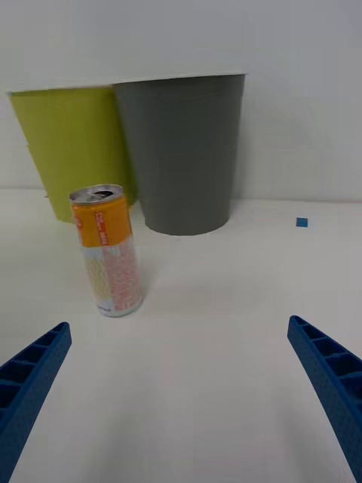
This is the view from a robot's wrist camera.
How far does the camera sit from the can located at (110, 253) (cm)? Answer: about 27.9 centimeters
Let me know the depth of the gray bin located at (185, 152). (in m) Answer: about 0.410 meters
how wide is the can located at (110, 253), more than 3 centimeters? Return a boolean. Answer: true
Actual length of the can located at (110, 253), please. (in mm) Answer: about 138 millimeters
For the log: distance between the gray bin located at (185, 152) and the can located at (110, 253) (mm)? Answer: about 202 millimeters
